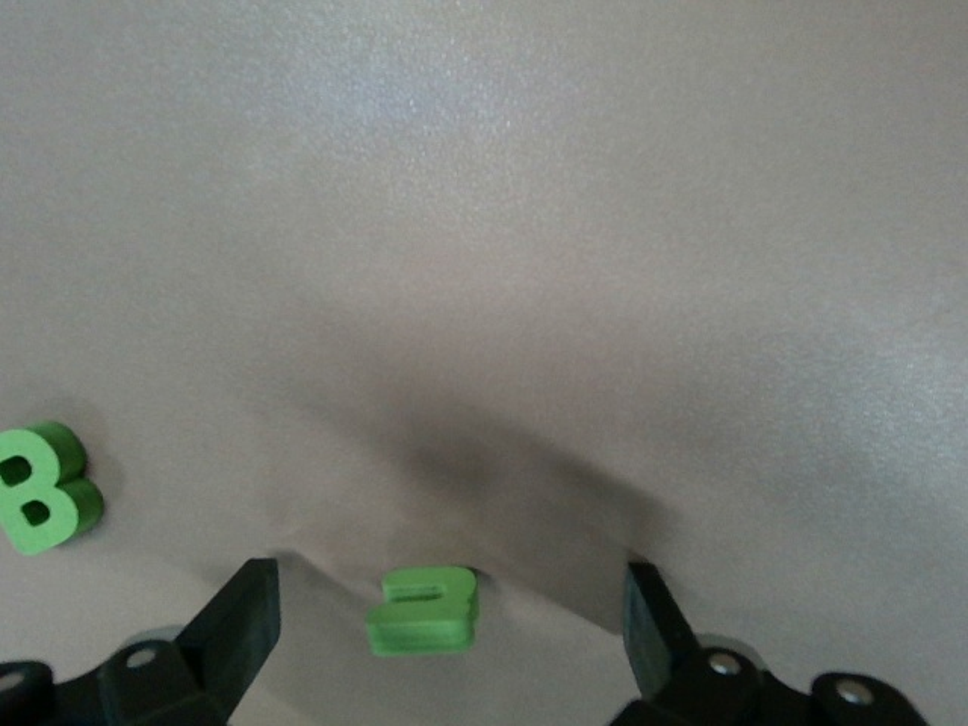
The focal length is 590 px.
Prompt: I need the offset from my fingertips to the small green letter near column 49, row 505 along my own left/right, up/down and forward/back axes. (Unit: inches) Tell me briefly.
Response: Estimate: 3.9 inches left, 1.2 inches up and 0.6 inches back.

